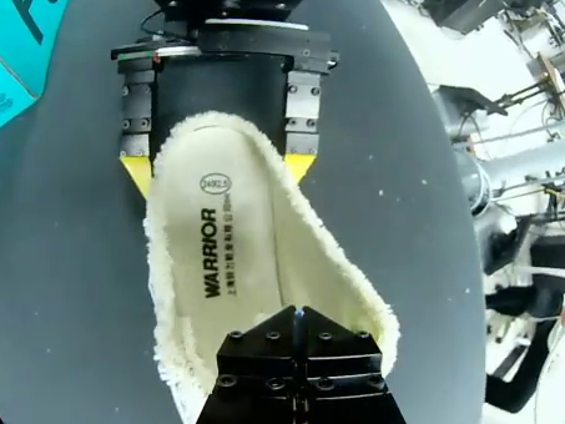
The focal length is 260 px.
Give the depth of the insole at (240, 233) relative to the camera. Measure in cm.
15.0
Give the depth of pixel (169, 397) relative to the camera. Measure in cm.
14.8
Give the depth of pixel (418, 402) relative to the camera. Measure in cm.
19.8
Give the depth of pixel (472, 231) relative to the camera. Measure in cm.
23.4
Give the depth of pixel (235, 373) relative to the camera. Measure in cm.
6.8
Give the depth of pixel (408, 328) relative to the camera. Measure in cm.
20.1
